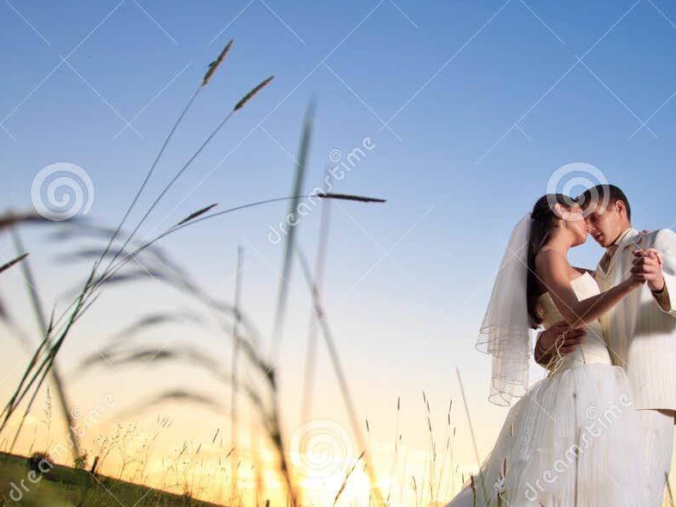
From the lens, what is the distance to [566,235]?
5.05 meters

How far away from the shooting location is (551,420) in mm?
4373

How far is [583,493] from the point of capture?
13.5 ft

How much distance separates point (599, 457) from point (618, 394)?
0.40m

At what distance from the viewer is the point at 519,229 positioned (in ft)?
17.2

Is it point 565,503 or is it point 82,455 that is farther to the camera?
point 565,503

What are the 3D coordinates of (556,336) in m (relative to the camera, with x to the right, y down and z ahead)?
(1.36, 0.51, 4.82)

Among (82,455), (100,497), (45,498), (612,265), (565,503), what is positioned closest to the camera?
(45,498)

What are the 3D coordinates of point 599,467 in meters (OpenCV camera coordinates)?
(1.47, 1.20, 4.25)

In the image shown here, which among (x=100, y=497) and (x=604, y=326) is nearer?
(x=100, y=497)

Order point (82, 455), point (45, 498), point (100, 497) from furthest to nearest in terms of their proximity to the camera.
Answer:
point (100, 497)
point (82, 455)
point (45, 498)

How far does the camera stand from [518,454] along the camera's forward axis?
4.36m

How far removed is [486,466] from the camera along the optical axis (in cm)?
464

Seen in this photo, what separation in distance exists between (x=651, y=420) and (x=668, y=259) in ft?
3.20

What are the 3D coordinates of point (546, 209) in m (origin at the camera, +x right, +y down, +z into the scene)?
(1.37, -0.29, 5.16)

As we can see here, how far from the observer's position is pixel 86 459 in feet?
3.53

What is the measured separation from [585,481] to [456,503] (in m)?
0.81

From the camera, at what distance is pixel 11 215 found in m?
0.98

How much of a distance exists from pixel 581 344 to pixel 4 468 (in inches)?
156

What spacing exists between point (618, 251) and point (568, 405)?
1.14 metres

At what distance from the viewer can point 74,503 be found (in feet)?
5.71

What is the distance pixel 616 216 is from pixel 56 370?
488 cm
